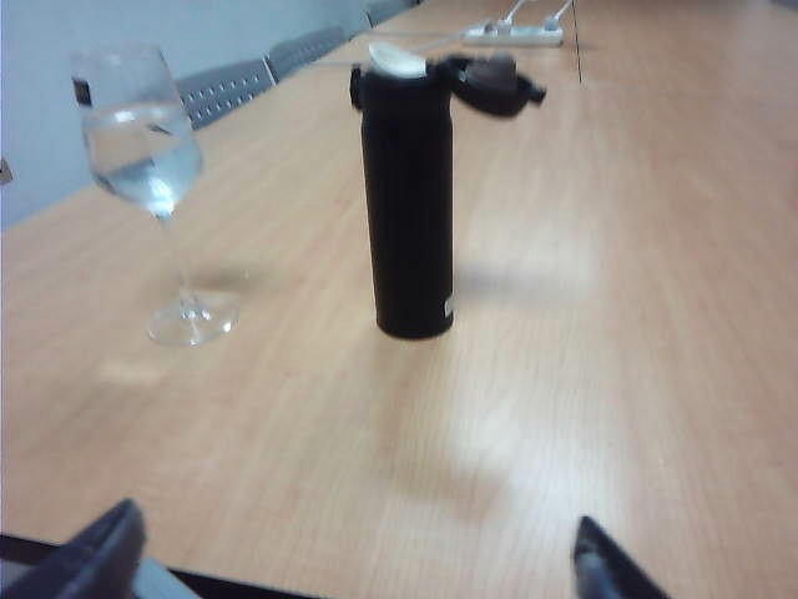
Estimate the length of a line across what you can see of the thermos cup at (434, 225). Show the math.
Real span ≈ 21.0 cm
Edge pixels: (423, 338), (451, 54)
Span in the image = √((451 - 423)² + (338 - 54)²) = 285 px
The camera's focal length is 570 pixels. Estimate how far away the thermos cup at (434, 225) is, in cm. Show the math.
Depth = focal length × real span / span in the image = 570 × 21.0 / 285 = 42.0 cm
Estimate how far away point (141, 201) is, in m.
0.41
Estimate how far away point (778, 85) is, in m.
1.11
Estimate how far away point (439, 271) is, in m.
0.44
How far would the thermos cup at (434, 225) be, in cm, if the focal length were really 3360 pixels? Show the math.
Depth = focal length × real span / span in the image = 3360 × 21.0 / 285 = 247.6 cm
